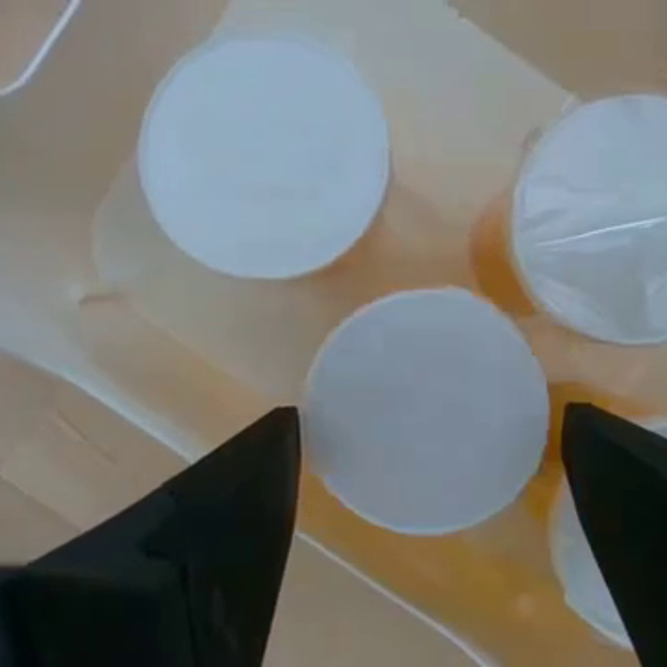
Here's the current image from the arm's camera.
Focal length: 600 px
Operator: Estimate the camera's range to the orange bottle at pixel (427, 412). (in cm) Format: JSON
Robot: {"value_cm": 10.4}
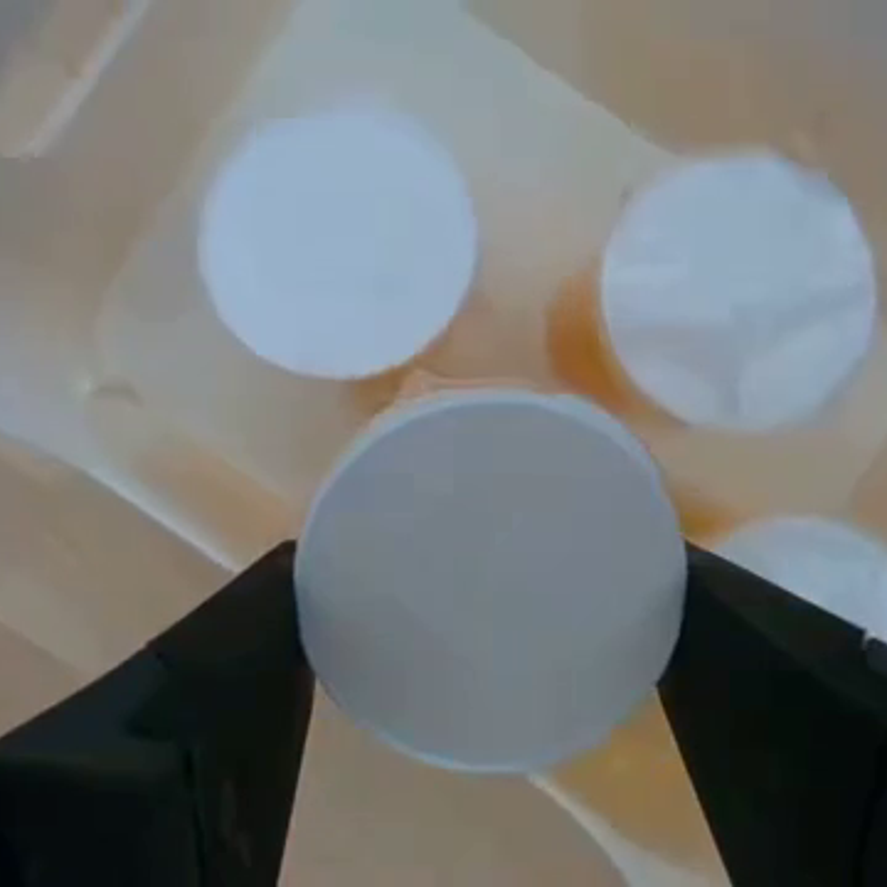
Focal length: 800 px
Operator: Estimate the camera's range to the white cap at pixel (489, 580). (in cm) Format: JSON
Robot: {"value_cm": 9.1}
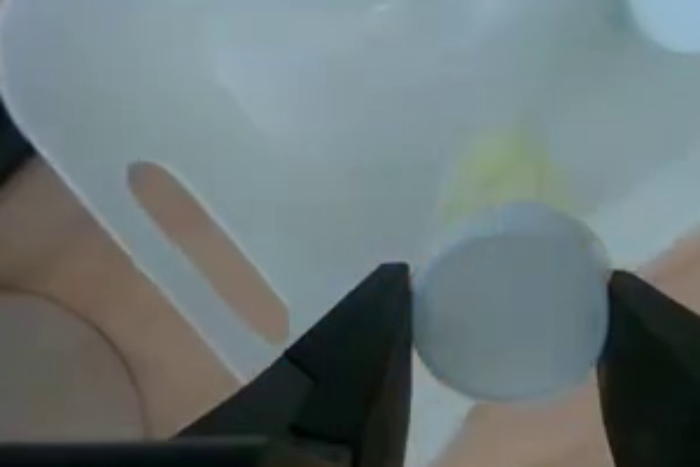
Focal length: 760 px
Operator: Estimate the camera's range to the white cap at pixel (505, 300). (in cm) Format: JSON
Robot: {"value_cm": 9.3}
